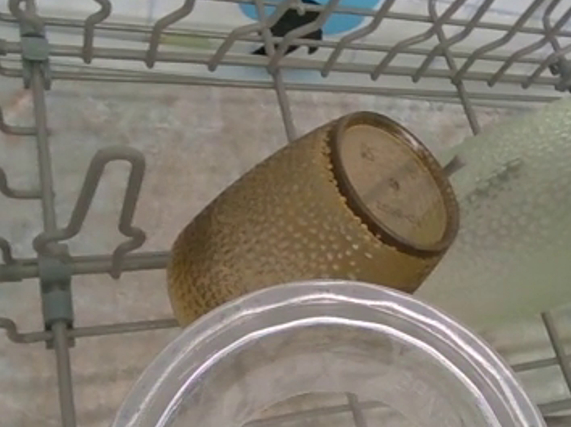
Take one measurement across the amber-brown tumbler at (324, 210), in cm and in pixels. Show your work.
Physical size ≈ 9.2 cm
Edge pixels: (183, 231), (452, 192)
Size in the image = √((452 - 183)² + (231 - 192)²) = 272 px
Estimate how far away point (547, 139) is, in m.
0.20
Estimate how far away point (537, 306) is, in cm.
24.4
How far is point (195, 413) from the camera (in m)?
0.09
